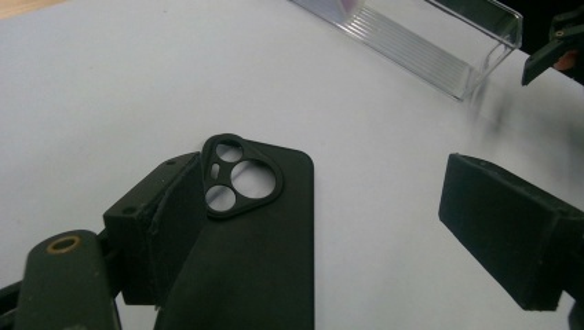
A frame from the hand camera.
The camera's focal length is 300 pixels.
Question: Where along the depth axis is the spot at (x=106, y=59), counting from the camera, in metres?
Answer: Estimated at 0.230m.

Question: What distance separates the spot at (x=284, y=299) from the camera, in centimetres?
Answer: Roughly 15.6cm from the viewpoint.

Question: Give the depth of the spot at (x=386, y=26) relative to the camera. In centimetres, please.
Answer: Approximately 38.2cm.

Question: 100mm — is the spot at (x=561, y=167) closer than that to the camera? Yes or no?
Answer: no

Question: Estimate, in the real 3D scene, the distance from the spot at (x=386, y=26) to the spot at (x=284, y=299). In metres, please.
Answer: About 0.358m, straight-line.

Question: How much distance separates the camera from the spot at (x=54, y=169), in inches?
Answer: It's roughly 6.8in from the lens.

